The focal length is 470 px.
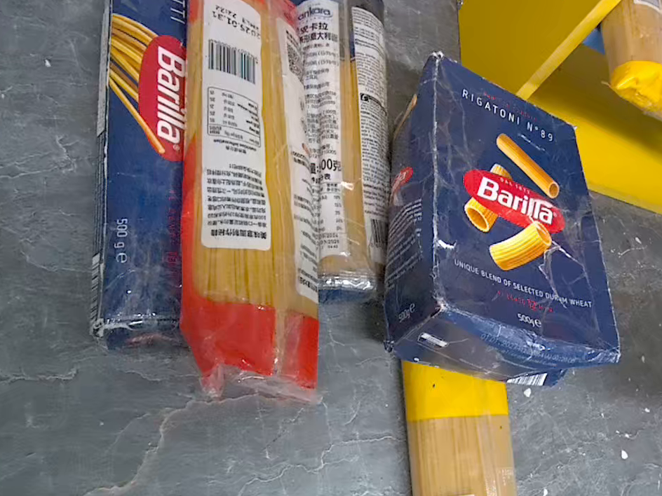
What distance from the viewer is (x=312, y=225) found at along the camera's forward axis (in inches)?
12.18

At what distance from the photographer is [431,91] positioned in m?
0.330

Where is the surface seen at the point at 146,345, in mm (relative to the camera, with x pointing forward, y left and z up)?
(291, 100, -53)

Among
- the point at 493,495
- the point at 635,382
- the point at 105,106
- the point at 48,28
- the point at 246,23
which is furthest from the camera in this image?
the point at 635,382

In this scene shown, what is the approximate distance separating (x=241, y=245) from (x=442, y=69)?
191 millimetres

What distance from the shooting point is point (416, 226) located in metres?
0.282

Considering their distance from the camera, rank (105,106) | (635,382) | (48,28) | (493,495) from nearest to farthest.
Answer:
(493,495), (105,106), (48,28), (635,382)

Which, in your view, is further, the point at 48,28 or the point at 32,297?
the point at 48,28

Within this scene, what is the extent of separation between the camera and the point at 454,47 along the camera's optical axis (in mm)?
481

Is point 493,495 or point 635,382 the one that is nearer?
point 493,495

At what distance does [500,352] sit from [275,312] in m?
0.128

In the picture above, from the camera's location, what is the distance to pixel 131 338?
271 millimetres

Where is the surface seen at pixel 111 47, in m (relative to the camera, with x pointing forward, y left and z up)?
(0.318, 0.122, 0.107)

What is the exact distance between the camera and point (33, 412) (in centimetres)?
26.6

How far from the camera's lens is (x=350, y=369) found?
0.320 m

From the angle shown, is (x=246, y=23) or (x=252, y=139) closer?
(x=252, y=139)

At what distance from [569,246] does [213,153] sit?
0.234m

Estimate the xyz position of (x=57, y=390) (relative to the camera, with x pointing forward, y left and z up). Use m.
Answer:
(0.272, 0.136, -0.070)

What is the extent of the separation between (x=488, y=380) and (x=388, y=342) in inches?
3.18

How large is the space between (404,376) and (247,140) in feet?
0.565

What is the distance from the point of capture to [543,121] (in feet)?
1.188

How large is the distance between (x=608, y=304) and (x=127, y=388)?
29.5cm

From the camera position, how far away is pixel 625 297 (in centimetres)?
43.0
